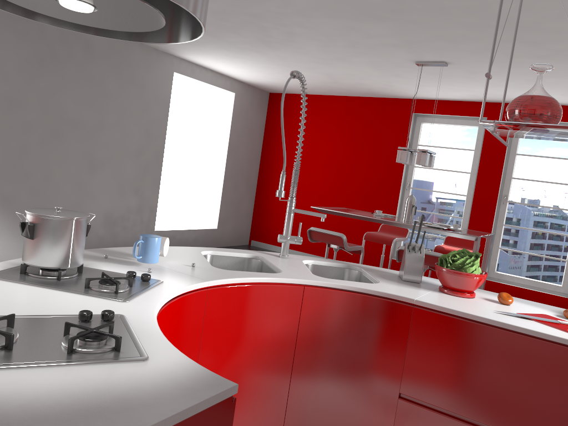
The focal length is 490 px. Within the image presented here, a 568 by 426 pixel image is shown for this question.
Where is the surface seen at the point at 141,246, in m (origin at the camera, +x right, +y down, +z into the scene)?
(-0.54, 0.12, 1.85)

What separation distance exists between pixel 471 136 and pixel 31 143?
538 cm

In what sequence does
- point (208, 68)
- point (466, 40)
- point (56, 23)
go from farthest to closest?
1. point (208, 68)
2. point (466, 40)
3. point (56, 23)

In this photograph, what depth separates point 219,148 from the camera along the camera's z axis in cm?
766

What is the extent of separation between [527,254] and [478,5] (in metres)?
3.99

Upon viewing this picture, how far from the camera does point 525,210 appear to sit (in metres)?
6.31

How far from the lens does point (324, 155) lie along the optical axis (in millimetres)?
7703

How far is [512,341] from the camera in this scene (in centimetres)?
180

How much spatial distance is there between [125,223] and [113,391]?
5.50 meters

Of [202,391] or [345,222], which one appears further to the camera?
[345,222]

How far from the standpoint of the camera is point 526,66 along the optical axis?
456 cm

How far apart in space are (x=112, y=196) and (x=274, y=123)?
128 inches

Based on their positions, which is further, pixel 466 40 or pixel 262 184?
pixel 262 184

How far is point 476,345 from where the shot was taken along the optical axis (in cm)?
187

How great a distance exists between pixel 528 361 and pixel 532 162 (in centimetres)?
519

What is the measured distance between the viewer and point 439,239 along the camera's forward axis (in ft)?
22.6

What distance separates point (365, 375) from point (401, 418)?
0.22m

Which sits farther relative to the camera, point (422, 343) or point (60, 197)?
point (60, 197)

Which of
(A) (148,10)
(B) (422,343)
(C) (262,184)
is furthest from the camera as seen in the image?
(C) (262,184)

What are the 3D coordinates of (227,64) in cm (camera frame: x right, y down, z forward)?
(-74, -194, 644)

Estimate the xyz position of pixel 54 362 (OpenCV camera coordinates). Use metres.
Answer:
(-0.44, 0.29, 0.95)

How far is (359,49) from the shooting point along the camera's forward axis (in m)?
4.81

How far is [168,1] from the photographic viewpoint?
151cm
